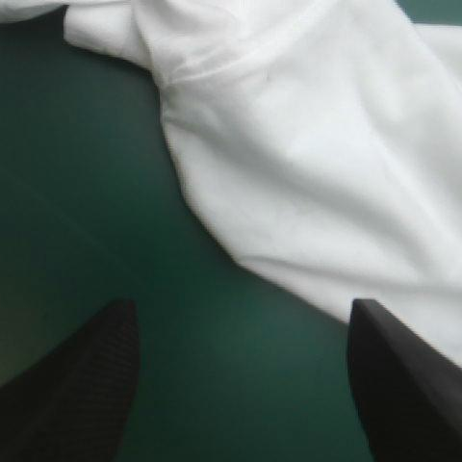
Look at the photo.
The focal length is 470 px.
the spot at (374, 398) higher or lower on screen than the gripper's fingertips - lower
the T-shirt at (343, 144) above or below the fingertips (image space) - above
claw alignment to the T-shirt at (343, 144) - right by 44 mm / up by 23 mm
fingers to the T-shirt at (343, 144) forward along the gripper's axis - 105 mm
